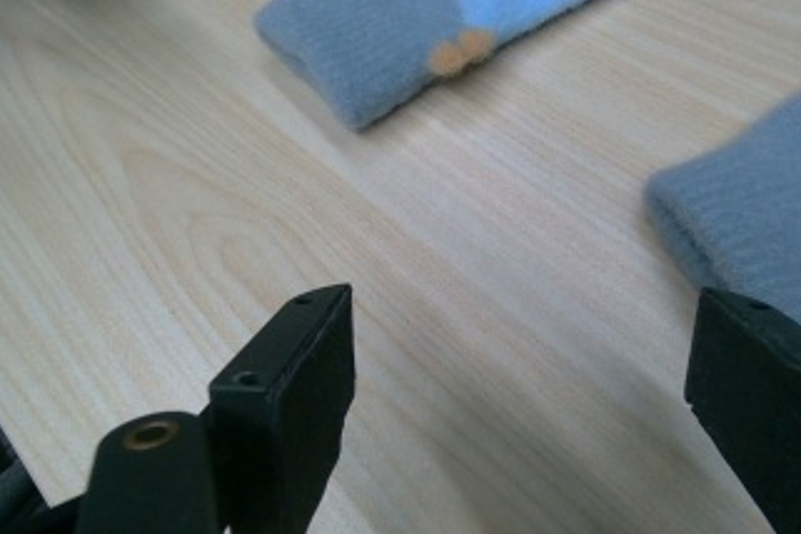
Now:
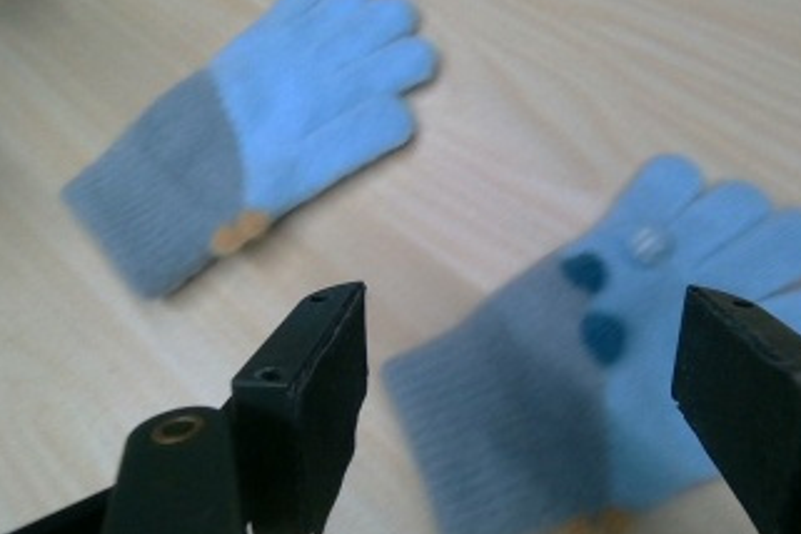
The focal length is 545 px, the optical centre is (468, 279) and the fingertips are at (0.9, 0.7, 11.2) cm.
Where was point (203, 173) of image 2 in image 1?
out of view
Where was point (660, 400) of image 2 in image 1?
out of view
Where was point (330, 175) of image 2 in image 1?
[554, 5]
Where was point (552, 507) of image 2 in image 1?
out of view
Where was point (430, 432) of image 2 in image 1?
[739, 234]
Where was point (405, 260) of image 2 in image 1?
[644, 93]
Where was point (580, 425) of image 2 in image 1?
out of view
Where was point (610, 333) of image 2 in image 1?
out of view
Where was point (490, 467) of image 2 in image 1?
out of view
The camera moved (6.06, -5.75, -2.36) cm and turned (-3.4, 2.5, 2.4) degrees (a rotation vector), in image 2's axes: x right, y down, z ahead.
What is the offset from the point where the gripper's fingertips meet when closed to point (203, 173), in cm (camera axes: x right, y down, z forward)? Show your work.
In image 1: out of view, so can't triangulate
Depth by eye ≈ 17.9 cm
Right of the camera = (x - centre x) · depth / focal length = (203 - 468) · 17.9 / 545 = -8.7 cm
Down from the camera = (y - centre y) · depth / focal length = (173 - 279) · 17.9 / 545 = -3.5 cm
From the fingertips = (right, down, depth) - fingertips = (-8.7, -3.5, 17.9) - (0.9, 0.7, 11.2) = (-9.6, -4.2, 6.7) cm
Between the fingers? no
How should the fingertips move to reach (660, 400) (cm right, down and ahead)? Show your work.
In image 1: out of view, so can't triangulate
Depth by eye ≈ 13.9 cm
Right of the camera = (x - centre x) · depth / focal length = (660 - 468) · 13.9 / 545 = 4.9 cm
Down from the camera = (y - centre y) · depth / focal length = (400 - 279) · 13.9 / 545 = 3.1 cm
From the fingertips = (right, down, depth) - fingertips = (4.9, 3.1, 13.9) - (0.9, 0.7, 11.2) = (4.0, 2.4, 2.7) cm
Between the fingers? no
